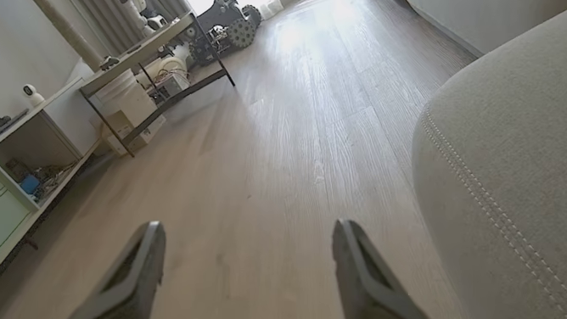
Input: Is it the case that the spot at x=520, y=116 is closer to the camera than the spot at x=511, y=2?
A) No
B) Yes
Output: B) Yes
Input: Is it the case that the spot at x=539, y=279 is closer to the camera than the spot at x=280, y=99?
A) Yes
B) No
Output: A) Yes
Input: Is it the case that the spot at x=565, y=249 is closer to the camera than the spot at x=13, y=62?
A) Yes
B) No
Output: A) Yes
